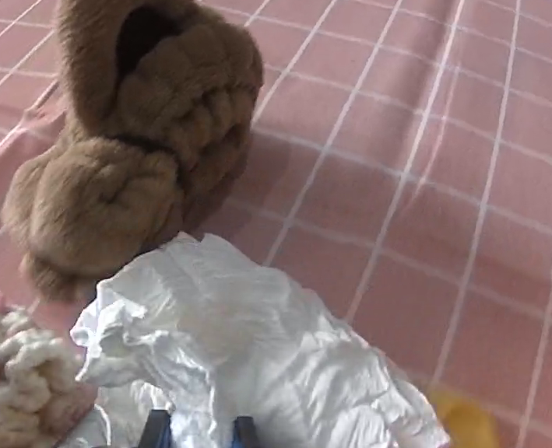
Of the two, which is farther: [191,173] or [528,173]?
[528,173]

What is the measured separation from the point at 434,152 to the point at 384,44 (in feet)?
0.283

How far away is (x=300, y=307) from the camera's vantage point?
166 mm

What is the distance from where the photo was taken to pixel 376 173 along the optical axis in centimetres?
25.9

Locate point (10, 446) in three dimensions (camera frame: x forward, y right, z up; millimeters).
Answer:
(157, -81, -68)

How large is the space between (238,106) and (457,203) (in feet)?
0.342

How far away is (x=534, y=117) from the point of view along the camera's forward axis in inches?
11.31

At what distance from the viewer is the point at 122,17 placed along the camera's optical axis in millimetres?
179

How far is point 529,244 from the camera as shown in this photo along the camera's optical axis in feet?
0.780

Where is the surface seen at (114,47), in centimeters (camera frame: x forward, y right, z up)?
(18.3, -5.2, 6.0)

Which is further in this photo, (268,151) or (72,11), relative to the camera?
(268,151)

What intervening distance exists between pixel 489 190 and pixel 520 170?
2.5 cm

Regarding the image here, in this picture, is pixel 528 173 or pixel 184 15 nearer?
pixel 184 15

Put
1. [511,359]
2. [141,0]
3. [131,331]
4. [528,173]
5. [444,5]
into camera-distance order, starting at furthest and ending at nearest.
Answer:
1. [444,5]
2. [528,173]
3. [511,359]
4. [141,0]
5. [131,331]

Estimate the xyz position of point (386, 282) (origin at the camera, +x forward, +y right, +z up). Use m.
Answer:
(0.225, 0.043, -0.022)

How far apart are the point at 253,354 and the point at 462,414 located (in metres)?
0.082

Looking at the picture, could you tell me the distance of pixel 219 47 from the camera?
0.211 metres

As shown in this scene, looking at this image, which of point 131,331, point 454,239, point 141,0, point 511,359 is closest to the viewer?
point 131,331

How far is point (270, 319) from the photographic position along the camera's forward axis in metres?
0.161

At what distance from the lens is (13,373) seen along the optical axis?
0.158 m

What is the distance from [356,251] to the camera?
0.767 feet

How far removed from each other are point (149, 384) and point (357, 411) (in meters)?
0.055

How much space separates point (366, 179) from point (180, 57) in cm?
10.0
